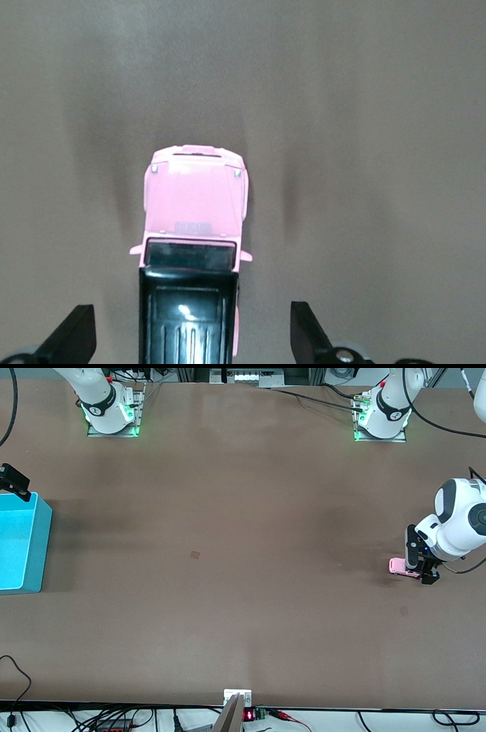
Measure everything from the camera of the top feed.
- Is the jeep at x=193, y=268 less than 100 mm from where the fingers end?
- Yes.
